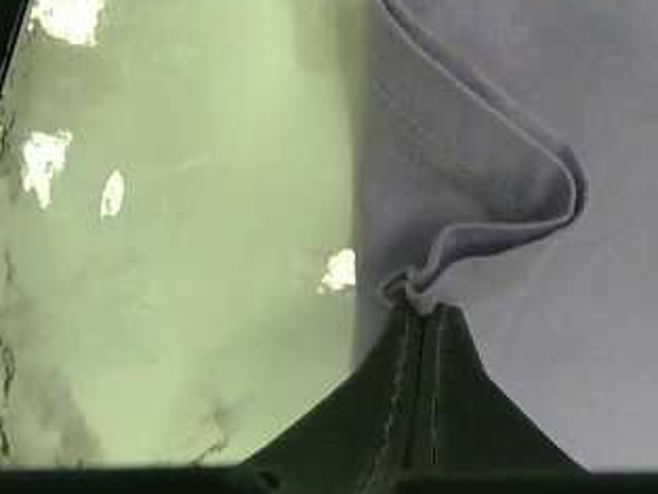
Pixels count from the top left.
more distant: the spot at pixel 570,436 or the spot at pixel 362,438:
The spot at pixel 570,436
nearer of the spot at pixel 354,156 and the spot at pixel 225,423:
The spot at pixel 354,156
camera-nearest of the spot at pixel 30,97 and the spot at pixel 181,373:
The spot at pixel 30,97
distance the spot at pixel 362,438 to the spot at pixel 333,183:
8 centimeters
